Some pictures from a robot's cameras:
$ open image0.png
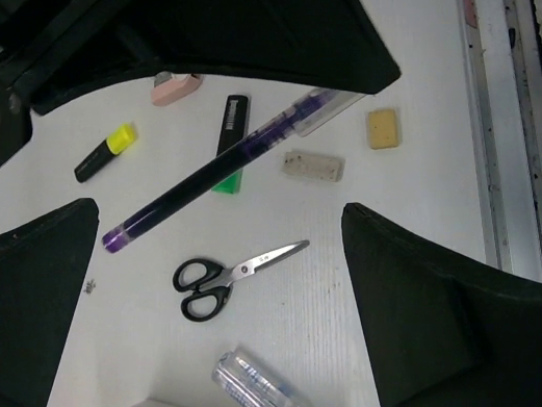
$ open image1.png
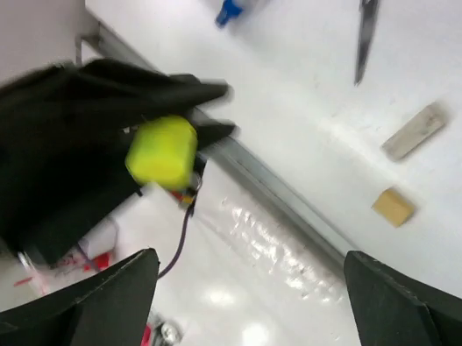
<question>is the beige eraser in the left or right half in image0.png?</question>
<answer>Right</answer>
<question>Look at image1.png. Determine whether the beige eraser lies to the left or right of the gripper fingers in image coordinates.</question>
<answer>Right</answer>
